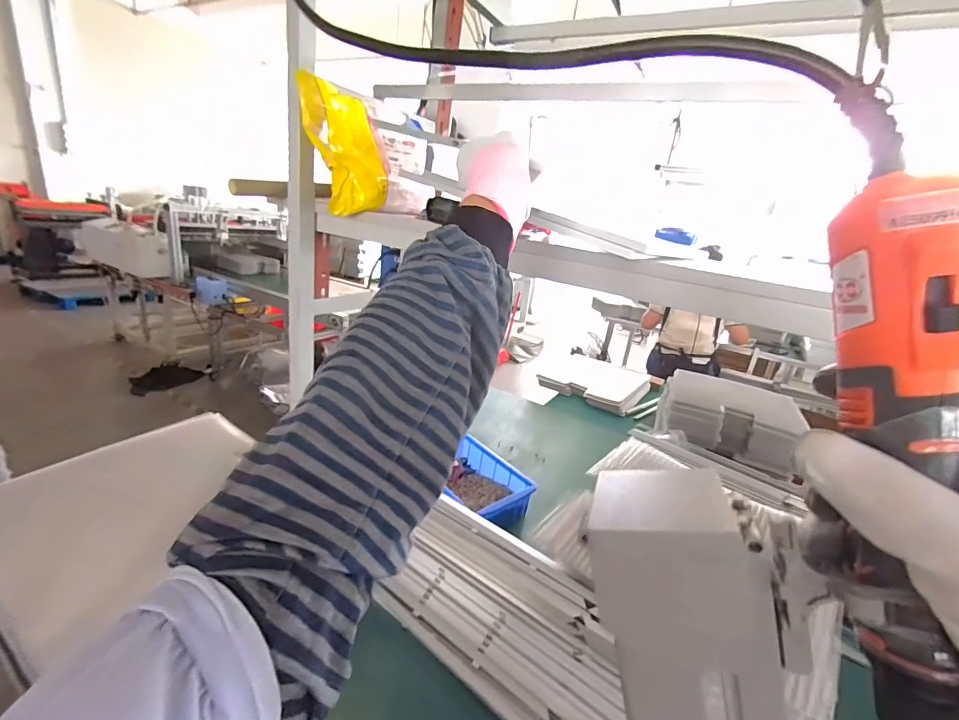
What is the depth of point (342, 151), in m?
0.583
